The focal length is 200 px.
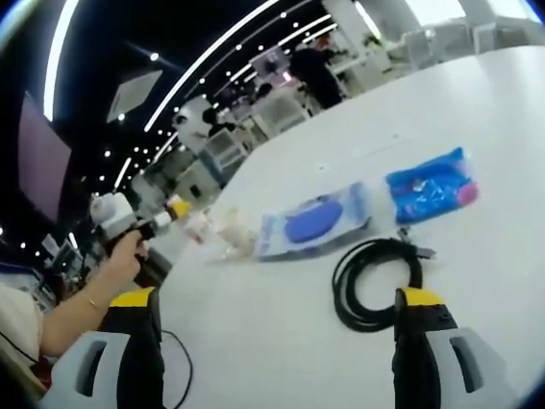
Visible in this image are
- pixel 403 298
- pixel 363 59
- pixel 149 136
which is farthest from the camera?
pixel 149 136

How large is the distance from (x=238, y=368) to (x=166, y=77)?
469.3cm

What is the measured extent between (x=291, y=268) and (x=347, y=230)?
0.339 feet

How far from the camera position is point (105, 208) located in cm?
24.7

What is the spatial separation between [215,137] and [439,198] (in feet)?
9.481

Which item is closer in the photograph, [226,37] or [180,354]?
[180,354]

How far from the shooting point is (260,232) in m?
0.398

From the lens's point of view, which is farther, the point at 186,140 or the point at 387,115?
the point at 186,140

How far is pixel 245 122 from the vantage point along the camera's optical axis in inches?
138.12

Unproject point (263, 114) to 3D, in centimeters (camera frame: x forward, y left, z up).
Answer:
(248.6, 11.6, 118.1)

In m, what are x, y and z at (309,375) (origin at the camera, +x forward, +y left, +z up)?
(0.157, -0.038, -0.181)

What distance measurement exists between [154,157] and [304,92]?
4166 mm

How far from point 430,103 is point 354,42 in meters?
5.168

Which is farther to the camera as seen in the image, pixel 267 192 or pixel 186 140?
pixel 186 140

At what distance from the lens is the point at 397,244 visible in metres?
0.199

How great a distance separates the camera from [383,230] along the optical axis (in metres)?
0.246

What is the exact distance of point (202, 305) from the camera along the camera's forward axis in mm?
361

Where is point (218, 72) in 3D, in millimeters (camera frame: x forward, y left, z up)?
(4625, 1494, 3609)

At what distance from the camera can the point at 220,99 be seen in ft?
10.347

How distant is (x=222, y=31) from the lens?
2.848 m

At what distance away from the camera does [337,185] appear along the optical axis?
1.297 ft

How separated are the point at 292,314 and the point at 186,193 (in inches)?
214.86

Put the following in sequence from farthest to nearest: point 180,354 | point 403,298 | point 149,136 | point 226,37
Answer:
point 149,136 > point 226,37 > point 180,354 > point 403,298
